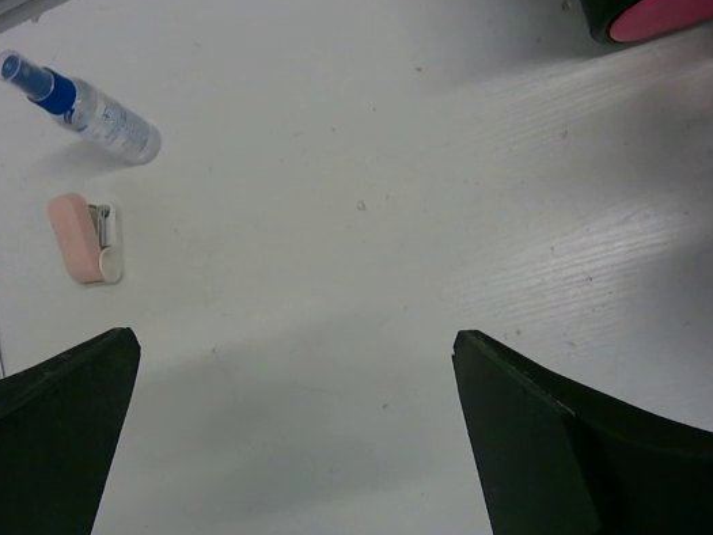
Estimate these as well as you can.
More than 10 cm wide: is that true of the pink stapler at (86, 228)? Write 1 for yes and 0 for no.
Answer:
0
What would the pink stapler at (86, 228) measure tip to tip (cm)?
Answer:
It comes to about 6.1 cm.
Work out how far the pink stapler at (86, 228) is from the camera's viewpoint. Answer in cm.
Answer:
36.2 cm or so.
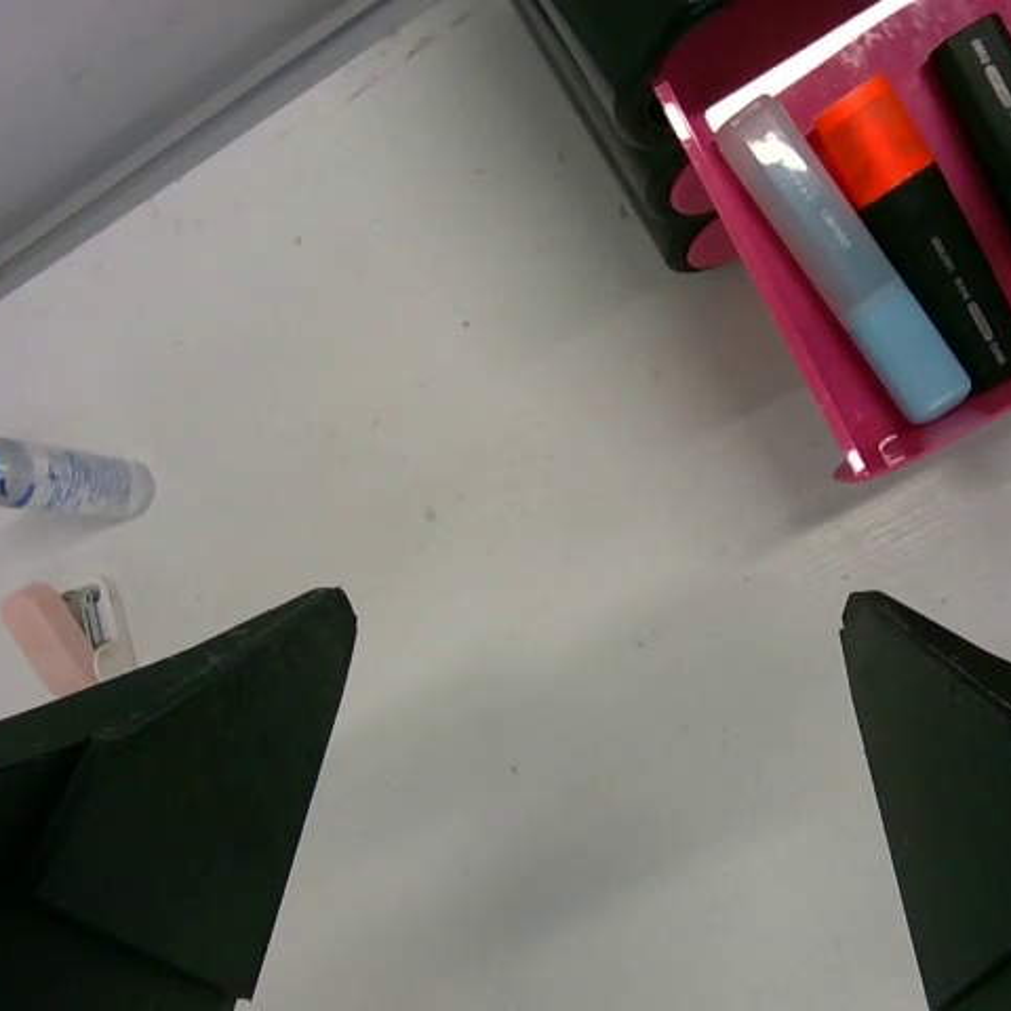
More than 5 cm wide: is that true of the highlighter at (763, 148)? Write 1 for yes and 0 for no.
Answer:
0
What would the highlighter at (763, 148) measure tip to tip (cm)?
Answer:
It comes to about 11.3 cm.
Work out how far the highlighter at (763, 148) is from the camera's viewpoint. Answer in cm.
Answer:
25.2 cm or so.
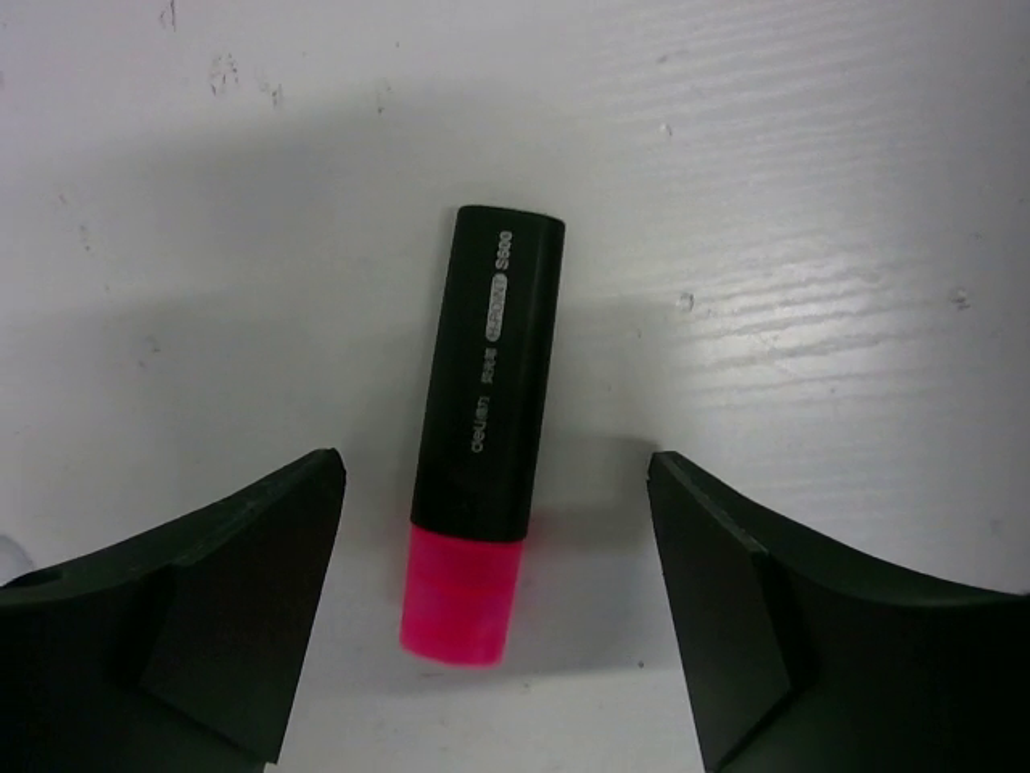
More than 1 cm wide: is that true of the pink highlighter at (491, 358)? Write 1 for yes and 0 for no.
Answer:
1
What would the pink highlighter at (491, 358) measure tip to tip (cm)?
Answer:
It comes to about 10.3 cm.
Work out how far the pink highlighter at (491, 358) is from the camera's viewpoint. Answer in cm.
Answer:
13.4 cm or so.
